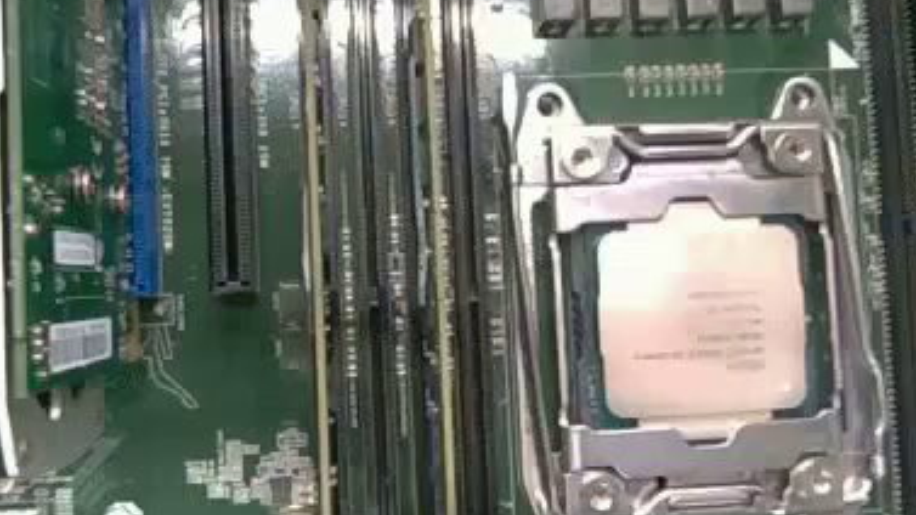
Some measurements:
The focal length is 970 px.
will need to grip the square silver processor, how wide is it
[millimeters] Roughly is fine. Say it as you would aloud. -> forty-four millimetres
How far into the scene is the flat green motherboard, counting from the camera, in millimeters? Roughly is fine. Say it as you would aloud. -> one hundred ninety-nine millimetres
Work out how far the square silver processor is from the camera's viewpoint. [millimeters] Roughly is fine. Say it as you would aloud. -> one hundred ninety-eight millimetres
